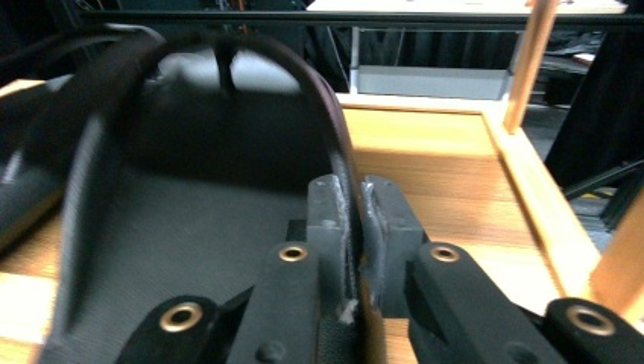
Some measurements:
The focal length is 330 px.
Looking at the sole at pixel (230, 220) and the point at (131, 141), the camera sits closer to the sole at pixel (230, 220).
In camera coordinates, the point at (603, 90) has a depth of 1.14 m.
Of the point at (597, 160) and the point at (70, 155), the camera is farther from the point at (597, 160).
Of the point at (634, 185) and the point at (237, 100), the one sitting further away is the point at (634, 185).
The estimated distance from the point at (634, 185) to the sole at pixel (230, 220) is 1.44 m.
